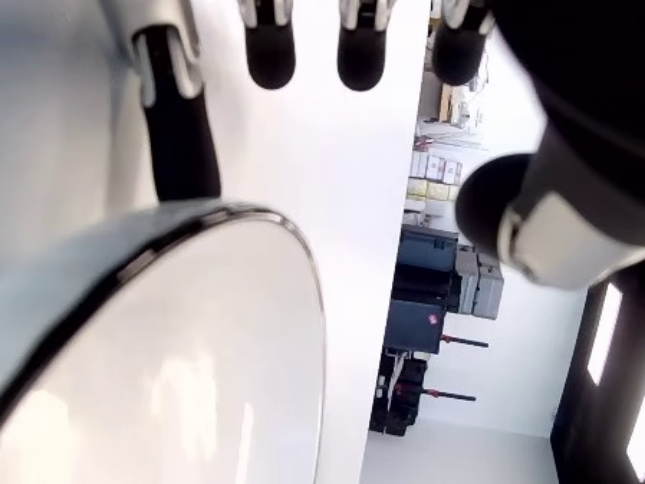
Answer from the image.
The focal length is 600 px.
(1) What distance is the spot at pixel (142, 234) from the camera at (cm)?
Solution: In this image, the depth of the spot at pixel (142, 234) is roughly 6.7 centimetres.
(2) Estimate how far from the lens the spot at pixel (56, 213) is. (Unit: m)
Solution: In camera coordinates, the spot at pixel (56, 213) has a depth of 0.098 metres.
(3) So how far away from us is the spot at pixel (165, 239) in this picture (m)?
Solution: The estimated depth of the spot at pixel (165, 239) from the camera is 0.067 metres.
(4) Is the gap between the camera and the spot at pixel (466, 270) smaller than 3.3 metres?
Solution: No.
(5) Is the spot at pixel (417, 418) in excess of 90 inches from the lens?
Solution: Yes.
